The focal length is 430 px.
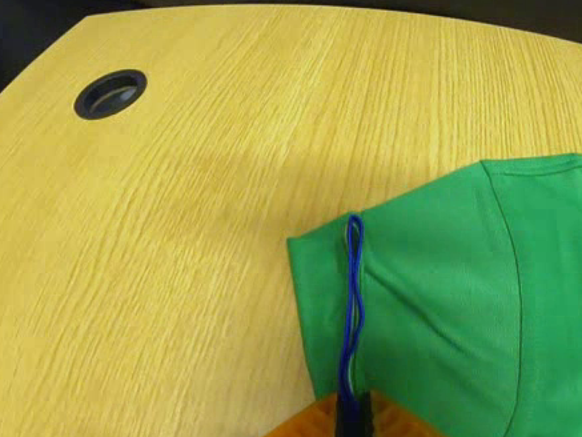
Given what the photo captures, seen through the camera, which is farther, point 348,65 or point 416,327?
point 348,65

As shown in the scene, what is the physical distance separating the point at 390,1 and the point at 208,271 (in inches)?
11.66

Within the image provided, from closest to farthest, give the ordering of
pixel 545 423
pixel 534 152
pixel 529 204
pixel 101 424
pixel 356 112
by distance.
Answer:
pixel 545 423 → pixel 101 424 → pixel 529 204 → pixel 534 152 → pixel 356 112

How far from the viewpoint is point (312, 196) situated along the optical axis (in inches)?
8.19

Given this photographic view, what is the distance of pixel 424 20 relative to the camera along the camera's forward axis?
30.6 cm

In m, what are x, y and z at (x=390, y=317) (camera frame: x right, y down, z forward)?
(0.040, 0.046, 0.164)

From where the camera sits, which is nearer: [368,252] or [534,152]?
[368,252]

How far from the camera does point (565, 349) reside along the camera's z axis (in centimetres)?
14.1

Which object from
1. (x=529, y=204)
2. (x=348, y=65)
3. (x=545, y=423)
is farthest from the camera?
(x=348, y=65)

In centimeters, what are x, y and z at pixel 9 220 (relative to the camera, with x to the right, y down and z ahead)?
(-17.7, 0.0, 22.4)

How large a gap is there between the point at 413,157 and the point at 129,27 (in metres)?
0.313

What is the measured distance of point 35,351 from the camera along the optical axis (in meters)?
0.173

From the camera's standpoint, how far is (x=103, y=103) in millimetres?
279

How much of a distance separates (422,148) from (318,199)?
0.067m

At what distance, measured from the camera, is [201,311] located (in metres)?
0.178

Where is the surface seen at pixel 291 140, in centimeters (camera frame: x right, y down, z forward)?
(-0.1, -4.9, 23.3)

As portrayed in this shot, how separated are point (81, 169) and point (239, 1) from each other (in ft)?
0.783

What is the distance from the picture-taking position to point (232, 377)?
0.159m

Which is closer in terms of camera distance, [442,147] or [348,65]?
[442,147]

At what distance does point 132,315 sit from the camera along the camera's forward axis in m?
0.180

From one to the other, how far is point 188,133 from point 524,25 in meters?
0.294

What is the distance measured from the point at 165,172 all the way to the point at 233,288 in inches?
3.57

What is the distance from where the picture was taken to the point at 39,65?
338 mm
